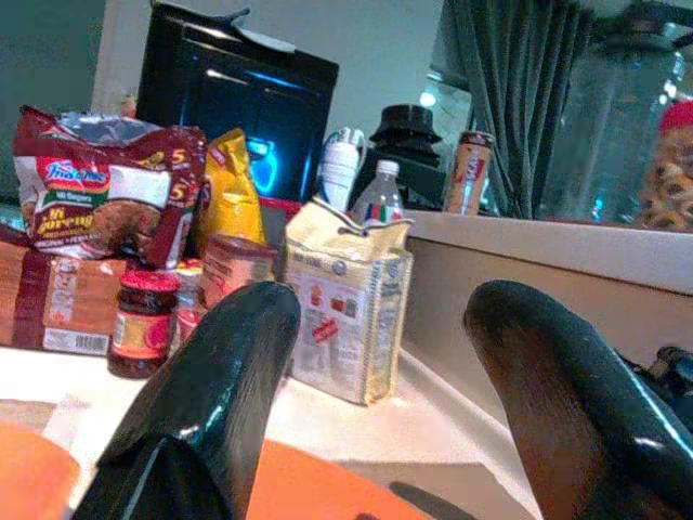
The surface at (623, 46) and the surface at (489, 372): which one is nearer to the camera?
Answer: Depth-wise, of the surface at (623, 46) and the surface at (489, 372), the nearer is the surface at (489, 372).
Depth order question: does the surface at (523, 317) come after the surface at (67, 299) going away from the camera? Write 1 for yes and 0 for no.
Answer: 0
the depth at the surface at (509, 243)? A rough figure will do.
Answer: The depth at the surface at (509, 243) is 17 in.
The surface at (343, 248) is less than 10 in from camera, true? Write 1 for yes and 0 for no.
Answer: 0
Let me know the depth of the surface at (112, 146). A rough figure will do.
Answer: The estimated depth of the surface at (112, 146) from the camera is 19 in.
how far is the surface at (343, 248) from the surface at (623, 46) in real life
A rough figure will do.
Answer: The direct distance between the surface at (623, 46) and the surface at (343, 248) works out to 19 in.
